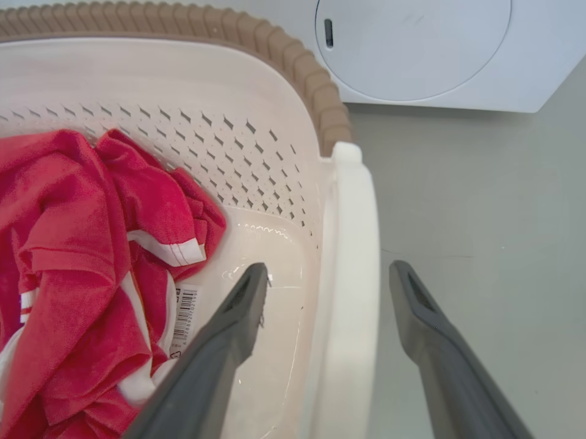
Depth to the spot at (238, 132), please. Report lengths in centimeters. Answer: Roughly 16.7 cm.
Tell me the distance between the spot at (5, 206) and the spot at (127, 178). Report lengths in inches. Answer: Roughly 2.4 in.
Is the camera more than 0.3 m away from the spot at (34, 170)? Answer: No.
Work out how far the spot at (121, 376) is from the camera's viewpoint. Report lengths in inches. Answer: Roughly 6.3 in.
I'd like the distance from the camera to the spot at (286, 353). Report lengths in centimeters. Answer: Roughly 19.7 cm.
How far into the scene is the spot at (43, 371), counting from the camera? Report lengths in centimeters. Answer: Roughly 14.9 cm.
